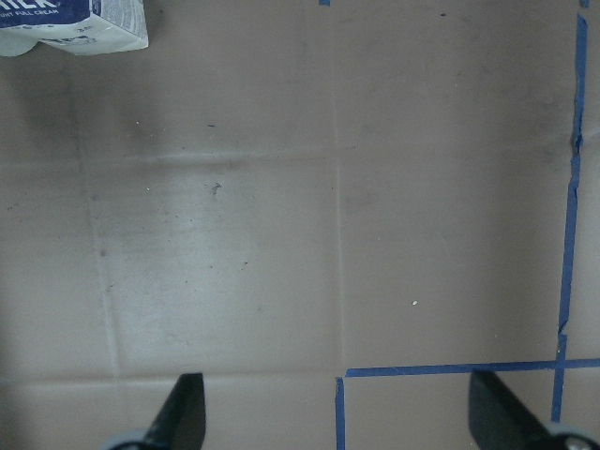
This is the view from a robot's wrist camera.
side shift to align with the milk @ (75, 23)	17.7 centimeters left
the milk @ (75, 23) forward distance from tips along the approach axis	17.1 centimeters
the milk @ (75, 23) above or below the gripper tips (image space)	above
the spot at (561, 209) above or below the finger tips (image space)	above
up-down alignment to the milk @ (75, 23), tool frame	18.7 centimeters up
